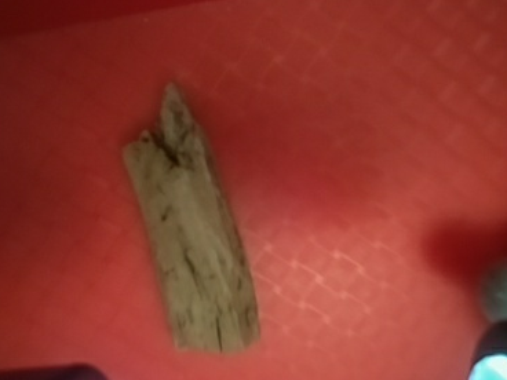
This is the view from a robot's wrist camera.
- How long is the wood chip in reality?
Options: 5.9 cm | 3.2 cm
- 5.9 cm
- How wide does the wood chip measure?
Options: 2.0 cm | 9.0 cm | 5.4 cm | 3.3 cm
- 2.0 cm
